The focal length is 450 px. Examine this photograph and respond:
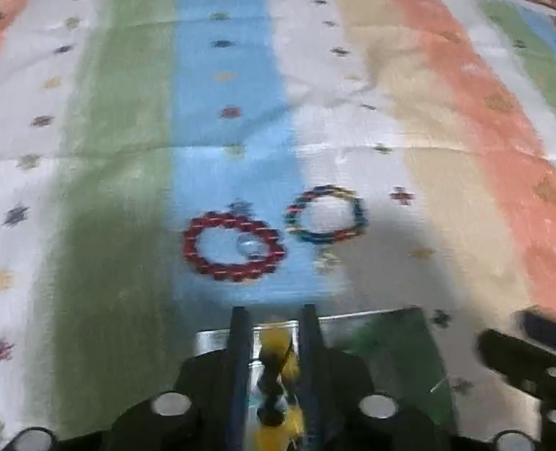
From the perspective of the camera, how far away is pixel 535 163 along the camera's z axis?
44.3 centimetres

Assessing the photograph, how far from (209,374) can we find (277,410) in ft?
0.118

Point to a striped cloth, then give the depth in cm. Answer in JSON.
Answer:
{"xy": [118, 139], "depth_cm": 38.2}

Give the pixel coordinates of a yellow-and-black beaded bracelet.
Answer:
(278, 388)

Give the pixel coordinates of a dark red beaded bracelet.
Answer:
[234, 245]

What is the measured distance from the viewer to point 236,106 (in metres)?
0.425

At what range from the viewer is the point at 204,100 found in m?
0.425

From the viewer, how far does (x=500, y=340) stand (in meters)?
0.173

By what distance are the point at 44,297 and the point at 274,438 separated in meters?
0.239

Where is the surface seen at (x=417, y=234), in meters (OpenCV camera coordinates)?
(0.117, 0.008, 0.365)

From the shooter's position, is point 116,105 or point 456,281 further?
point 116,105

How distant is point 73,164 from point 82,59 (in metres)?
0.158

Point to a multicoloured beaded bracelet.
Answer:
(327, 215)

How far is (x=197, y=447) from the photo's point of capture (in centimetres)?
7.1

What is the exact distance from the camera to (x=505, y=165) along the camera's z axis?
0.431 meters

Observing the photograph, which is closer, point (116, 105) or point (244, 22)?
point (116, 105)

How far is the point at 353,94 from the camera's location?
0.454 meters

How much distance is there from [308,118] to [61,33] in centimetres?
31.9

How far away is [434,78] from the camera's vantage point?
49.6 centimetres

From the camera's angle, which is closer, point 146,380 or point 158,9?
point 146,380

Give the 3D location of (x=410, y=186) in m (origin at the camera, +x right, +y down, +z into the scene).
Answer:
(0.120, -0.035, 0.393)
